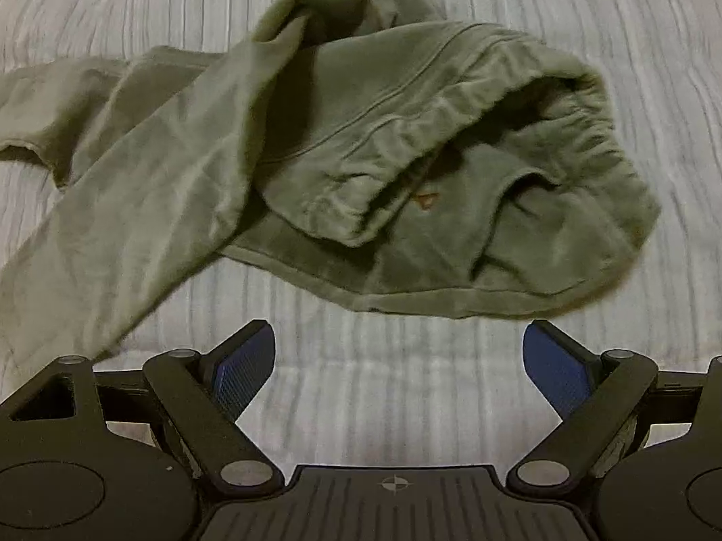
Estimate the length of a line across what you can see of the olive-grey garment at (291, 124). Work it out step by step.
True size ≈ 21.7 cm
Edges: (277, 1), (311, 290)
Size in the image = √((311 - 277)² + (290 - 1)²) = 291 px
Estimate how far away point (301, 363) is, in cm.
36.1
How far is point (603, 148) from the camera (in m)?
0.338
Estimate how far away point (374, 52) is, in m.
0.364
